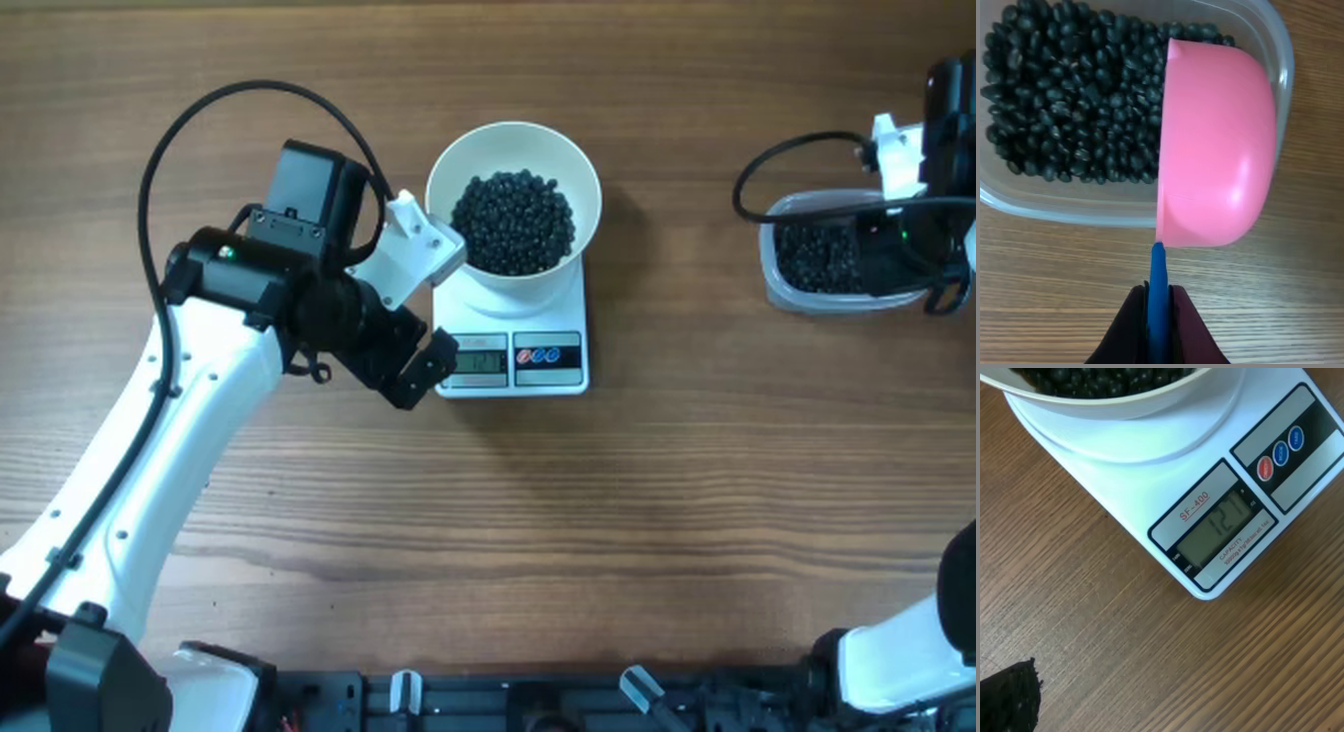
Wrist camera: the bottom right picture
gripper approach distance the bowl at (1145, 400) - 8 cm
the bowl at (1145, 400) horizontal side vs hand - Left
